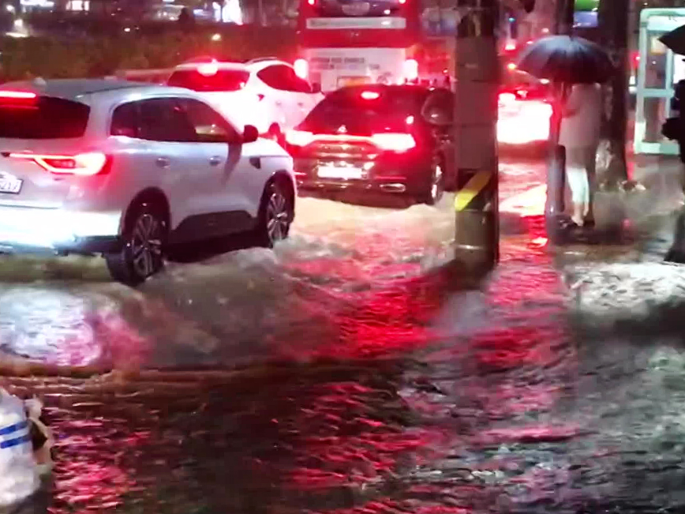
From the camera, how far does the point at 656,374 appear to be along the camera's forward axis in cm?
908

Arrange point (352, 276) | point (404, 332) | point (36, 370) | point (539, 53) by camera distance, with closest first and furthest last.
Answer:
1. point (36, 370)
2. point (404, 332)
3. point (352, 276)
4. point (539, 53)

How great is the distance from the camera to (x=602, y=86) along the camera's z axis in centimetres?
1890

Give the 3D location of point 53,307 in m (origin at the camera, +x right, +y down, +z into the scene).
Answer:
(-2.37, 0.41, 10.86)

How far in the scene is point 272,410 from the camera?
7.99m

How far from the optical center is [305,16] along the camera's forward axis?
26.7m

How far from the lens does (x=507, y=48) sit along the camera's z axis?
125 feet

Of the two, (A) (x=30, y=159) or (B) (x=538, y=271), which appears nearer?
(A) (x=30, y=159)

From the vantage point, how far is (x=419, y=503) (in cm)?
638

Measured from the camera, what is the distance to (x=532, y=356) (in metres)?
9.55

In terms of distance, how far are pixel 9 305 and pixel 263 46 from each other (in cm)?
2973

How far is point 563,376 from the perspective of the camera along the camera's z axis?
8993 mm

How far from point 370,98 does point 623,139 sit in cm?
458

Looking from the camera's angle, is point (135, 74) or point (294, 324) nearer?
point (294, 324)

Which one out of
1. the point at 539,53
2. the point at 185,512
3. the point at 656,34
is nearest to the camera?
the point at 185,512

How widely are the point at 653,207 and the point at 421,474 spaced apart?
12619mm

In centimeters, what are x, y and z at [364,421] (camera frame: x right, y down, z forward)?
(13, 97, 781)

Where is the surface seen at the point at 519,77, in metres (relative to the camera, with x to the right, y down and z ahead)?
(5.45, -5.51, 40.88)

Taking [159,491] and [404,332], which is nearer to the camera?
[159,491]

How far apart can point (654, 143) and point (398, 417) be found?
19492mm

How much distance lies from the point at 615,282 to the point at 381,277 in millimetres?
2216

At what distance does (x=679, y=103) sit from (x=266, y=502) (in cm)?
1322

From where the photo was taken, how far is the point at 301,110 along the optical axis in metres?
22.8
